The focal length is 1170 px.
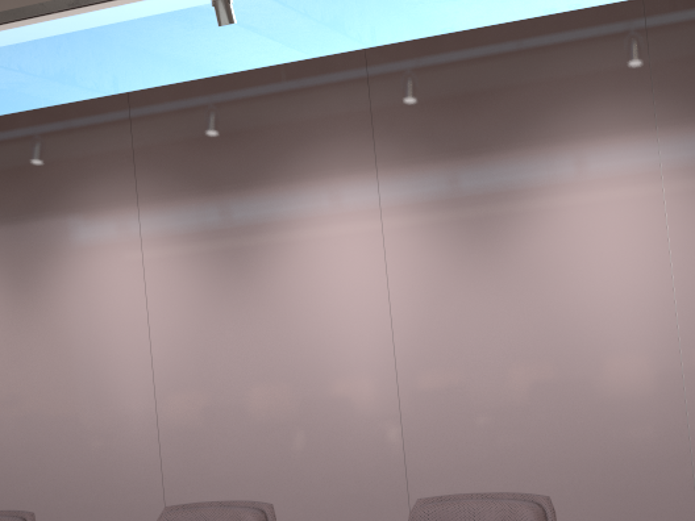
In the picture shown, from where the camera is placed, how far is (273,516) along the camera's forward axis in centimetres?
381

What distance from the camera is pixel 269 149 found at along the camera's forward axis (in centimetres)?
679

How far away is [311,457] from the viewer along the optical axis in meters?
6.65

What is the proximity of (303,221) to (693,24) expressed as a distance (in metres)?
2.38

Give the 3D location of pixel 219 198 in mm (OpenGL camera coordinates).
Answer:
(-749, 366, -6911)

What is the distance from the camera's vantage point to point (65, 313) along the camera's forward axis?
24.0 ft

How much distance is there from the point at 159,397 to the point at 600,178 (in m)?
2.93

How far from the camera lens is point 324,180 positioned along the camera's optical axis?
665 centimetres

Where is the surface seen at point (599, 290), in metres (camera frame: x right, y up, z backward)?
(1.31, -0.15, -6.02)

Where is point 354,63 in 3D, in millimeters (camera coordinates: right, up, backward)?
(43, 1105, -6584)

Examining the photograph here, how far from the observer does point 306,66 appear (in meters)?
6.70

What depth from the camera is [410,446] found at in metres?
6.42

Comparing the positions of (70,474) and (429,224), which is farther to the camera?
(70,474)

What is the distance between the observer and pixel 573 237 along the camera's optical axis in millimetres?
6079

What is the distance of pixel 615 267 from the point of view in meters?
5.99

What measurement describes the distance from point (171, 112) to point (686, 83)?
3010 millimetres

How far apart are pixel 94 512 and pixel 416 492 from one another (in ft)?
6.92

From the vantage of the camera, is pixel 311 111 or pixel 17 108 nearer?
pixel 311 111

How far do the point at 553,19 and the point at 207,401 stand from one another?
9.70 ft

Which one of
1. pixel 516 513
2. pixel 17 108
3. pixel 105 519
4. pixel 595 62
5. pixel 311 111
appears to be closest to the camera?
pixel 516 513

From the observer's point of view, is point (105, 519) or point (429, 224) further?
point (105, 519)

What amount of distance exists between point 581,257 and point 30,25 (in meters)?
4.06

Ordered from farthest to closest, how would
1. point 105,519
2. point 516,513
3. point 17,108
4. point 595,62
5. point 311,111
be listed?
point 17,108, point 105,519, point 311,111, point 595,62, point 516,513
